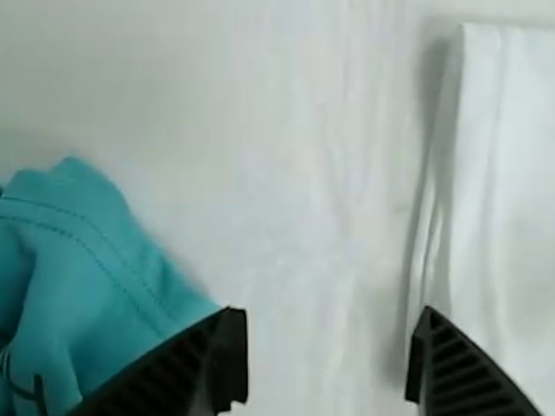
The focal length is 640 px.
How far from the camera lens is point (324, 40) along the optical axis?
208mm

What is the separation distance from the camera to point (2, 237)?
195mm

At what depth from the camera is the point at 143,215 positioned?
222 millimetres

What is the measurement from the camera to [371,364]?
0.739 ft

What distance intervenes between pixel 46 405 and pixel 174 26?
0.12 meters

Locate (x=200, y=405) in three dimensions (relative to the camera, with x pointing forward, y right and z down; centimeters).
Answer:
(10.7, -1.3, 3.3)

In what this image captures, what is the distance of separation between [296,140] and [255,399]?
3.76 inches

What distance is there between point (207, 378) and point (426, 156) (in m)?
0.13

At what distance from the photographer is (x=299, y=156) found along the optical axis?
0.702ft

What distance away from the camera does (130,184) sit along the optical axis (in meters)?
0.22

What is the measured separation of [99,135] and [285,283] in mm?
81

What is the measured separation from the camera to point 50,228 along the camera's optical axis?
187 millimetres

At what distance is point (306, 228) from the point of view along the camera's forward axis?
218 millimetres

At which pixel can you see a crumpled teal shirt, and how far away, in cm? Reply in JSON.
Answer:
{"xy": [10, 266], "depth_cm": 19.7}

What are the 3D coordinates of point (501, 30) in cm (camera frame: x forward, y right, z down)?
(20.3, 7.0, -5.5)
